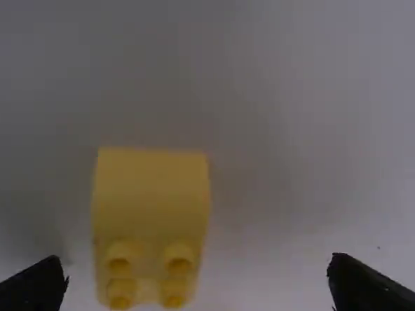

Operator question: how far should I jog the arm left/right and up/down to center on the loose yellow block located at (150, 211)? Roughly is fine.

Go 12 mm to the left and 32 mm up.

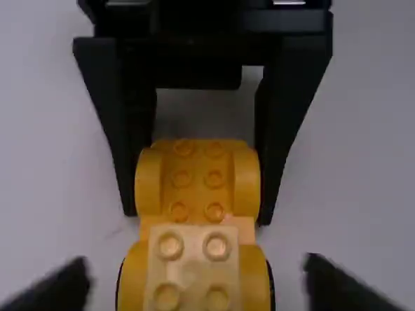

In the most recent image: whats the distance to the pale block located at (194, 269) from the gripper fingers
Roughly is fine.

Looks like 4 mm.

